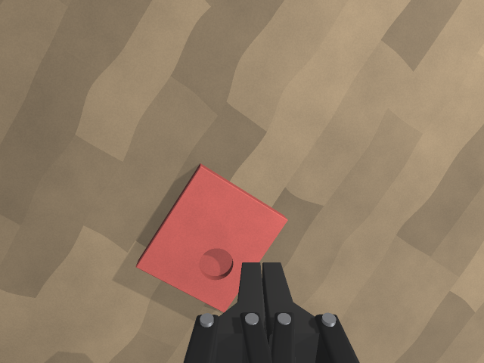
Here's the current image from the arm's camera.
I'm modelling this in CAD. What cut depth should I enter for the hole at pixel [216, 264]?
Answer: Approximately 0.5 cm
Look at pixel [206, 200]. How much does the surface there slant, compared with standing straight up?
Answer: Approximately 90°
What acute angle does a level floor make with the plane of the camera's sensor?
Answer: Approximately 14°
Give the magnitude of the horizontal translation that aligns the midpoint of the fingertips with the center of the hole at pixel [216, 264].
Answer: Approximately 2.2 cm
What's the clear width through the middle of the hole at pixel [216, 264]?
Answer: Approximately 2.0 cm
